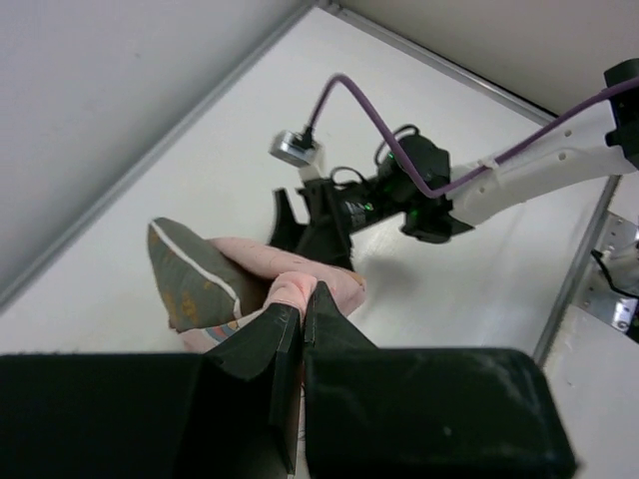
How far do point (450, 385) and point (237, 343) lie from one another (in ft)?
0.20

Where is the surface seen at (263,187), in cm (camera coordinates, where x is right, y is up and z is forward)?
(-10.3, 10.1, 68.1)

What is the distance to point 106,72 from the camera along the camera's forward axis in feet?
1.87

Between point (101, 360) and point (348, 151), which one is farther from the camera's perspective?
point (348, 151)

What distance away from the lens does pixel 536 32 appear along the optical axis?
713 millimetres

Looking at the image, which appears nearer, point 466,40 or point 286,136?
point 286,136

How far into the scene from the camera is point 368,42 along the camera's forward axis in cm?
82.7

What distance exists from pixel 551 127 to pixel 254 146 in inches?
19.44

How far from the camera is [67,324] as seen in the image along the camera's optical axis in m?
0.58

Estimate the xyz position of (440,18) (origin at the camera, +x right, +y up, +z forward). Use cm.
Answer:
(24.5, 46.7, 79.7)

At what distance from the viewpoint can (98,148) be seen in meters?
0.63

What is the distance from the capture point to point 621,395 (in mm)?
571

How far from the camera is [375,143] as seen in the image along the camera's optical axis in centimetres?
73.0

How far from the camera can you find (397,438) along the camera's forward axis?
0.096 ft

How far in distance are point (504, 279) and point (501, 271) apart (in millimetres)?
14

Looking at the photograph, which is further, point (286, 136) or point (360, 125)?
point (360, 125)

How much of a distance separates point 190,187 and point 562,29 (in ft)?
2.34
